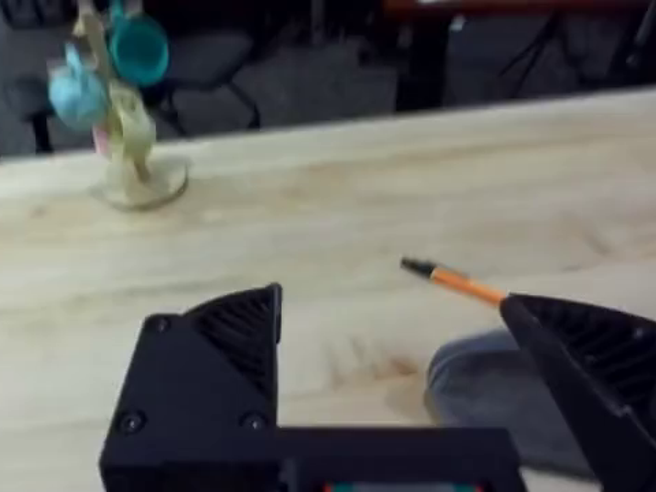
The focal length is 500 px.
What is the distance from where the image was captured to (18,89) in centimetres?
115.0

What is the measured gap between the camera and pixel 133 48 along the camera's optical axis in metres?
0.485

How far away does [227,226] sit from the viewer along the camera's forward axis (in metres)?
0.520

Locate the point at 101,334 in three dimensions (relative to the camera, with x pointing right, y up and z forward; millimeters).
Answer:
(-203, -79, 430)

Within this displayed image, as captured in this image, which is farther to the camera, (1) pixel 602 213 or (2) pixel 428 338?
(1) pixel 602 213

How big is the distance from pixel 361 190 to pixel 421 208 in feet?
0.223

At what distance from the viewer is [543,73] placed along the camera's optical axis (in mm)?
2304

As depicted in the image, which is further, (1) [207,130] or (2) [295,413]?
(1) [207,130]

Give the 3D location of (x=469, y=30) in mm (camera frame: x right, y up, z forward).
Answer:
(713, 1093, 2619)

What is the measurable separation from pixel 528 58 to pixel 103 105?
7.610 ft

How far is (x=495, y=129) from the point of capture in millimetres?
623

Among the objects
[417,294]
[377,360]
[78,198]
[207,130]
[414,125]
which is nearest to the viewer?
[377,360]

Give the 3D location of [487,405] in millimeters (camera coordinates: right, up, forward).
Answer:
(111, -111, 359)

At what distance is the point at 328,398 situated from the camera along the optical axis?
388 mm

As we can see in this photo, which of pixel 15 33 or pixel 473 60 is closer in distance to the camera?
pixel 473 60

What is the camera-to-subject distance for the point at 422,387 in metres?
0.394

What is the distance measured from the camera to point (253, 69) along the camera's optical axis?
8.599 ft

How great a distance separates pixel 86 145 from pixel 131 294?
200.8 centimetres

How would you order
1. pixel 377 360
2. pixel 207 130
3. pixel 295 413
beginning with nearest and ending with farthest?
pixel 295 413 → pixel 377 360 → pixel 207 130

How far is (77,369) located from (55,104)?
264mm

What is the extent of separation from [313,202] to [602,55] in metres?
2.367

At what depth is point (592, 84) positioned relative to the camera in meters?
2.220

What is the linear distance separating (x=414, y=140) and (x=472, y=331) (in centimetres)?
27.1
